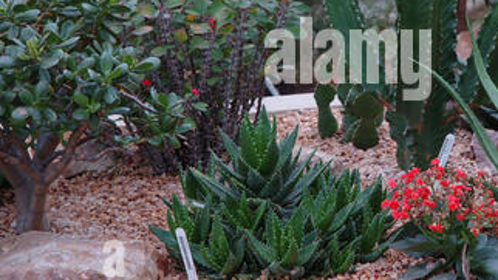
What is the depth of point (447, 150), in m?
2.139
